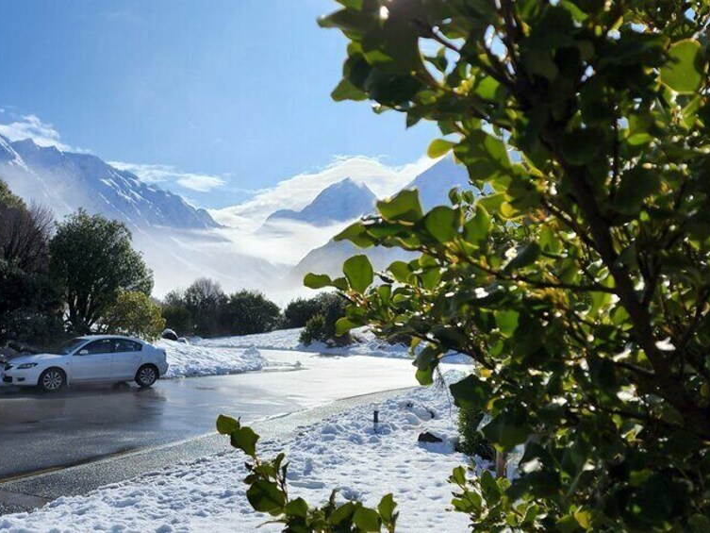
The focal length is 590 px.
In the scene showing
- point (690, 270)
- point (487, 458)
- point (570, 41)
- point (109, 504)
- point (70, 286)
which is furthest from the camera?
point (70, 286)

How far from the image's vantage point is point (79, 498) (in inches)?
221

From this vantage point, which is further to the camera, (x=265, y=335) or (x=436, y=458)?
(x=265, y=335)

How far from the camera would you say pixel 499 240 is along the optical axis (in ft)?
4.96

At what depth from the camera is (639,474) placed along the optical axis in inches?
30.9

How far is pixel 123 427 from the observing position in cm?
966

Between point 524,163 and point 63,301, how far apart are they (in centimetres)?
2284

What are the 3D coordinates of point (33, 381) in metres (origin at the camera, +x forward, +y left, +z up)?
(13.33, 7.38, -2.64)

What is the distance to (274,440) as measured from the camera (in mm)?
8698

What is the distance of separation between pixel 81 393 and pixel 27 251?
391 inches

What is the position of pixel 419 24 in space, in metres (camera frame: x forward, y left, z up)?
(0.65, -0.07, 0.27)

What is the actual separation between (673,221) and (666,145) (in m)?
0.11

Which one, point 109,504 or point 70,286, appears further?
point 70,286

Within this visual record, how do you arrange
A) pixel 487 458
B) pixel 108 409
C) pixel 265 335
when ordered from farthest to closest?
pixel 265 335
pixel 108 409
pixel 487 458

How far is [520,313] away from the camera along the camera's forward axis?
791 millimetres

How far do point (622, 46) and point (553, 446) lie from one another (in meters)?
0.63

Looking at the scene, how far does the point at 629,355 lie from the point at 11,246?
23.2 metres

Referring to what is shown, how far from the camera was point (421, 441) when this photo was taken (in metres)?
8.35

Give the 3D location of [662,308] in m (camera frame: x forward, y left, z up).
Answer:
(0.97, -0.50, -0.07)

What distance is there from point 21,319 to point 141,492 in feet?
43.7

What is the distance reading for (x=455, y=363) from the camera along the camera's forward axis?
23.8 meters

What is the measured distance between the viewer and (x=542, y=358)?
2.68 feet

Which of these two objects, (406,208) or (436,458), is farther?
(436,458)
